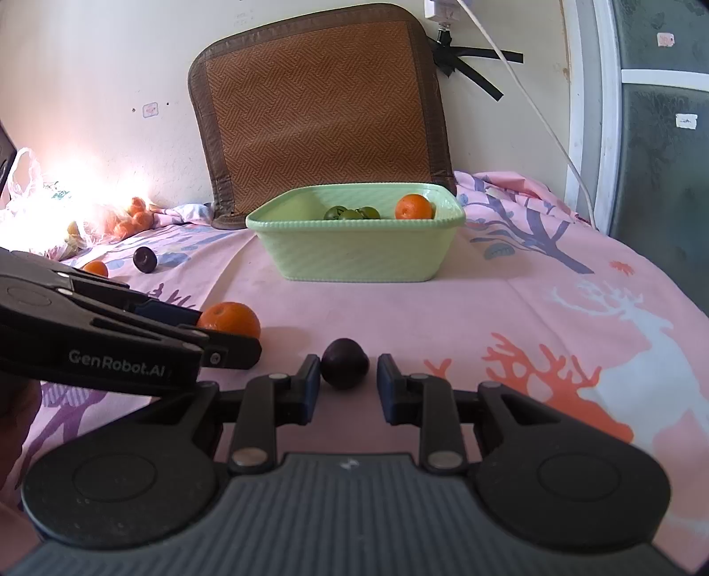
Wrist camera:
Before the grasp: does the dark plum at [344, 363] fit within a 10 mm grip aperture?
No
